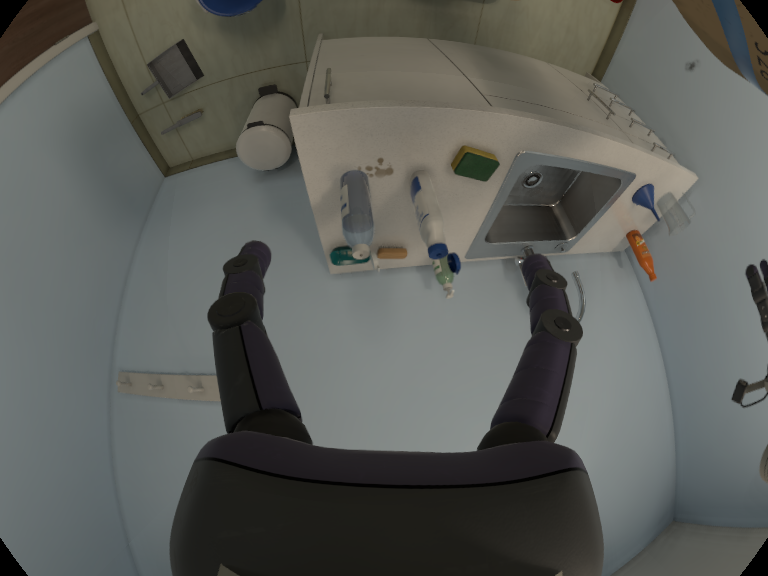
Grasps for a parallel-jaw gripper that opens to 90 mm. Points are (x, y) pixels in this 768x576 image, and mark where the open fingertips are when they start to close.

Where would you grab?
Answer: [[419, 246], [451, 237]]

